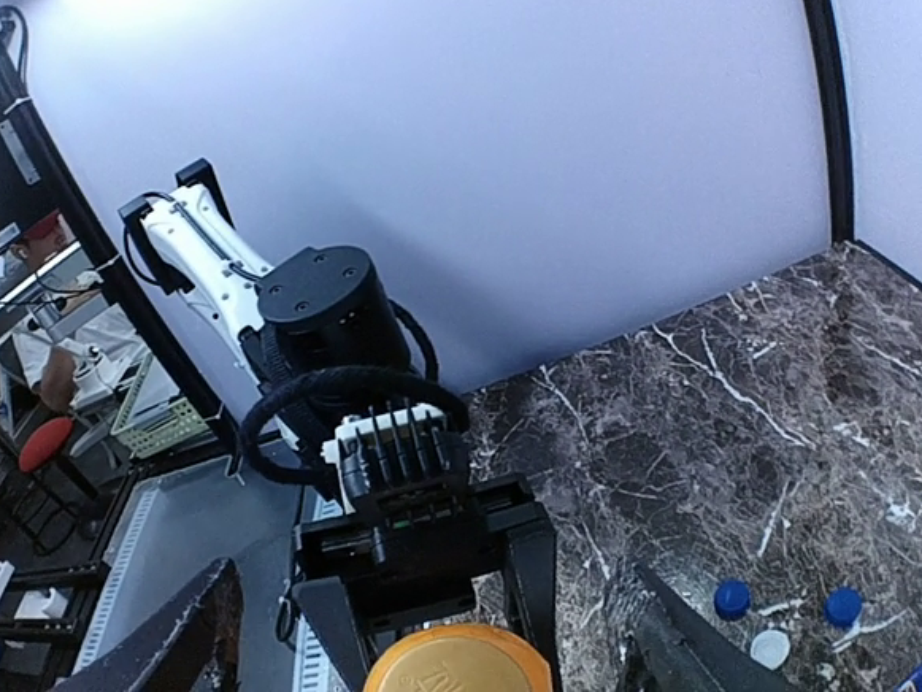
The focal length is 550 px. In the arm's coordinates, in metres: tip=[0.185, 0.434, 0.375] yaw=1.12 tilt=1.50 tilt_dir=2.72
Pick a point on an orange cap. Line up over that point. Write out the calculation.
Orange cap: pixel (462, 656)
Going straight down, the gripper lands at: (483, 664)
Error right in the picture ~ -0.006 m
Error up in the picture ~ 0.003 m
Picture right, in the arm's axes = (cos(yaw), sin(yaw)) = (cos(1.12), sin(1.12)) = (0.436, 0.900)
Picture up, in the arm's axes = (-sin(yaw), cos(yaw)) = (-0.900, 0.436)
Move = error right * picture right + error up * picture up = -0.006 * (0.436, 0.900) + 0.003 * (-0.900, 0.436) = (-0.005, -0.004) m
New position = tip + move = (0.185, 0.434) + (-0.005, -0.004) = (0.180, 0.430) m
Length of the move = sqrt((-0.005)**2 + (-0.004)**2) = 0.006 m
Lined up to begin with (within 0.02 m)? 0.006 < 0.02, so yes
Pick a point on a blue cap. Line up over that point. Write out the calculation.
Blue cap: pixel (733, 592)
Going straight down, the gripper lands at: (483, 664)
Error right in the picture ~ 0.134 m
Error up in the picture ~ 0.136 m
Picture right, in the arm's axes = (cos(yaw), sin(yaw)) = (cos(1.12), sin(1.12)) = (0.436, 0.900)
Picture up, in the arm's axes = (-sin(yaw), cos(yaw)) = (-0.900, 0.436)
Move = error right * picture right + error up * picture up = 0.134 * (0.436, 0.900) + 0.136 * (-0.900, 0.436) = (-0.064, 0.180) m
New position = tip + move = (0.185, 0.434) + (-0.064, 0.180) = (0.121, 0.614) m
Length of the move = sqrt((-0.064)**2 + 0.180**2) = 0.191 m
Lined up to begin with (within 0.02 m)? 0.191 >= 0.02, so no
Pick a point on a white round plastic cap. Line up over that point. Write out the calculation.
White round plastic cap: pixel (770, 648)
Going straight down, the gripper lands at: (483, 664)
Error right in the picture ~ 0.146 m
Error up in the picture ~ 0.079 m
Picture right, in the arm's axes = (cos(yaw), sin(yaw)) = (cos(1.12), sin(1.12)) = (0.436, 0.900)
Picture up, in the arm's axes = (-sin(yaw), cos(yaw)) = (-0.900, 0.436)
Move = error right * picture right + error up * picture up = 0.146 * (0.436, 0.900) + 0.079 * (-0.900, 0.436) = (-0.007, 0.166) m
New position = tip + move = (0.185, 0.434) + (-0.007, 0.166) = (0.178, 0.600) m
Length of the move = sqrt((-0.007)**2 + 0.166**2) = 0.166 m
Lined up to begin with (within 0.02 m)? 0.166 >= 0.02, so no
